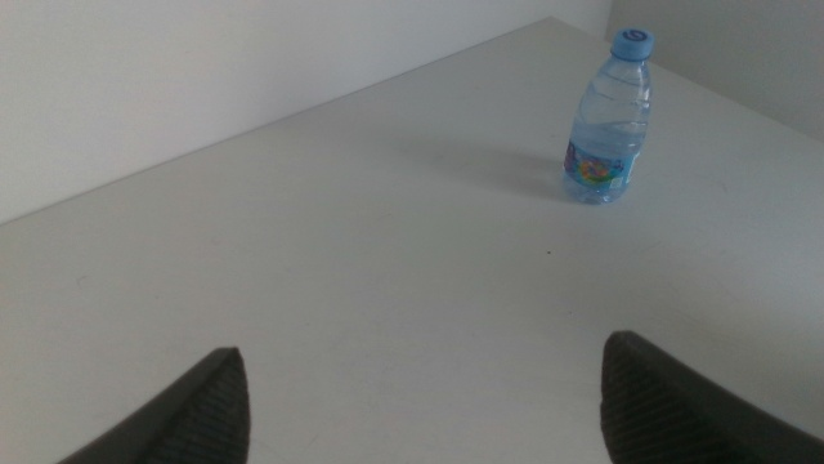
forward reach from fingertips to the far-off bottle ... 41 centimeters
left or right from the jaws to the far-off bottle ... right
